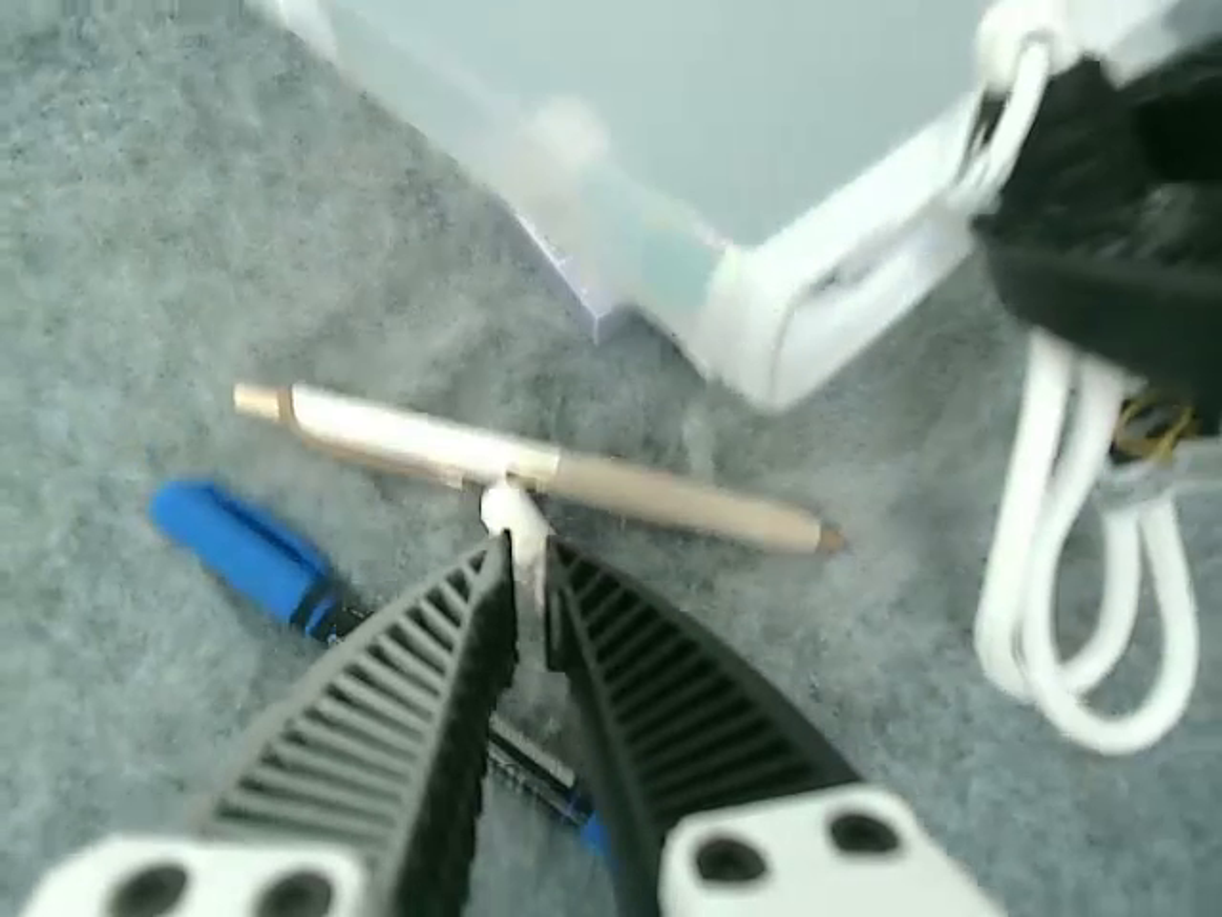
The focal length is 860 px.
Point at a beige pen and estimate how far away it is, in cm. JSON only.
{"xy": [375, 434], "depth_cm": 20.9}
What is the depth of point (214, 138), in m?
0.243
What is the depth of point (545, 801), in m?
0.186
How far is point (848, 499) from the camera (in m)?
0.215
